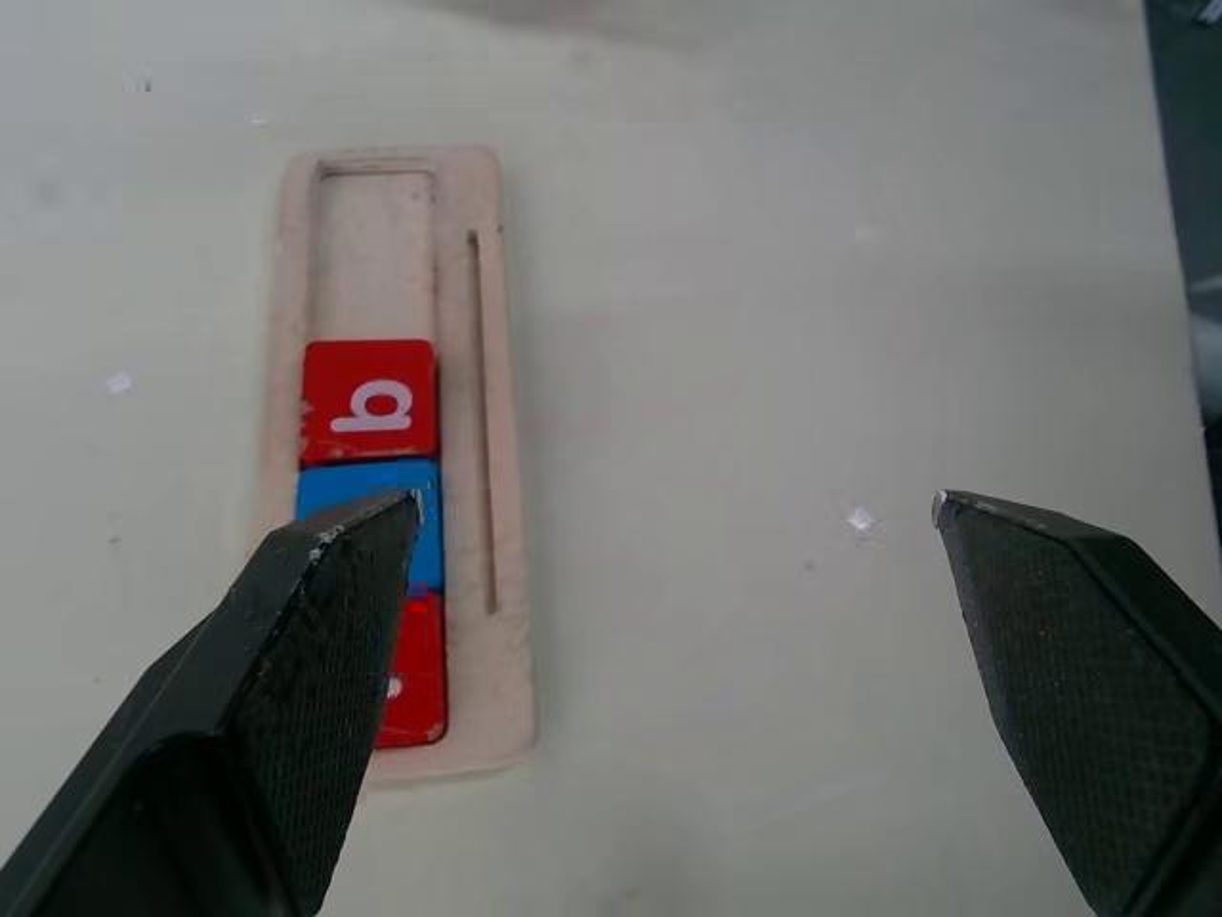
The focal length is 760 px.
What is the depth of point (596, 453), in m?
0.18
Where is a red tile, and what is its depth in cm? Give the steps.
Position in the image: (367, 390)
Opposite edges: (302, 403), (436, 403)
Size in the image = 436 - 302 = 134 px
Physical size ≈ 3.1 cm
Distance from the camera = focal length * physical size / size in the image = 760 * 3.1 / 134 = 17.6 cm
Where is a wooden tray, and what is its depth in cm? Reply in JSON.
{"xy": [388, 253], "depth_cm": 20.3}
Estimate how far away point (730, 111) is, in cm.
23.4
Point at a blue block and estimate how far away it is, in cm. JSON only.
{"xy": [333, 486], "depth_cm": 16.6}
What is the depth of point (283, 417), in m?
0.18
